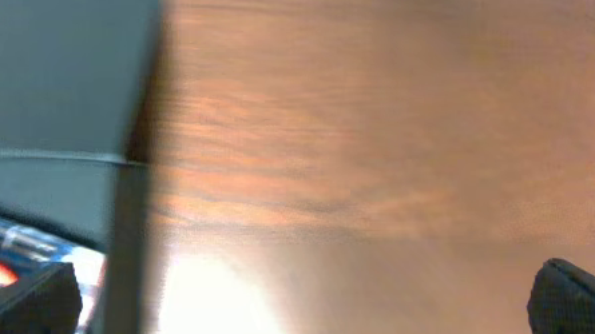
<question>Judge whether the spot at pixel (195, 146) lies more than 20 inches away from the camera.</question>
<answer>no</answer>
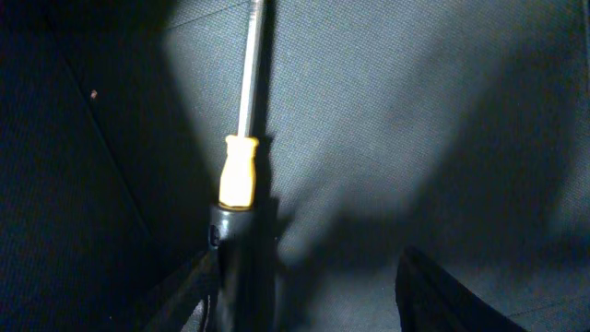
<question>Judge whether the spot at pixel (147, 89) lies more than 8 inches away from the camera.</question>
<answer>no</answer>
